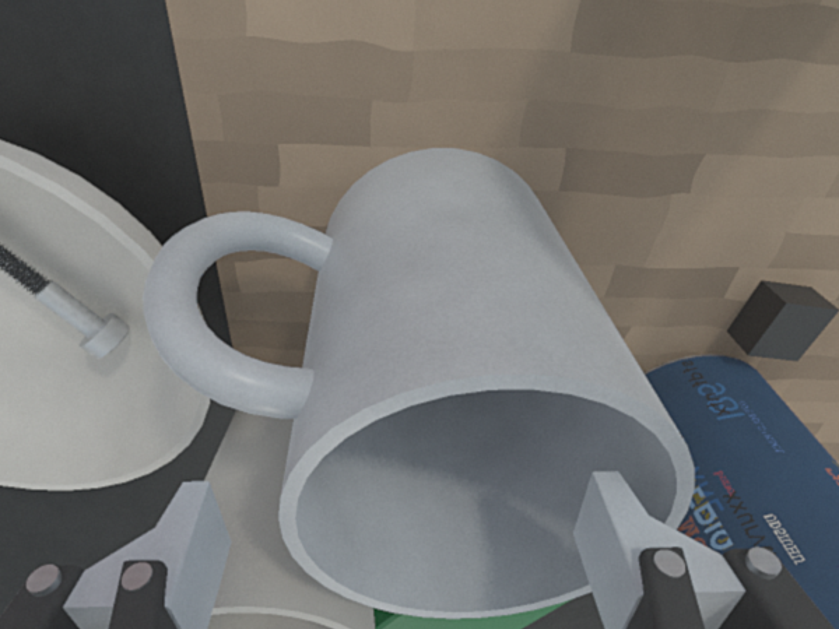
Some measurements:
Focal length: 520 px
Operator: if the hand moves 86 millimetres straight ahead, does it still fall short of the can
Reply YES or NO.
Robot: NO
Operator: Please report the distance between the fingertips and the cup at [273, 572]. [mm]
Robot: Around 47 millimetres
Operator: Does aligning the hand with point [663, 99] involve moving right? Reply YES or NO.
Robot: YES
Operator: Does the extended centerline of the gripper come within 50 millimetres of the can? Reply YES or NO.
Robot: NO
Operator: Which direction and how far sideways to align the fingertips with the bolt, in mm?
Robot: Left: 110 millimetres
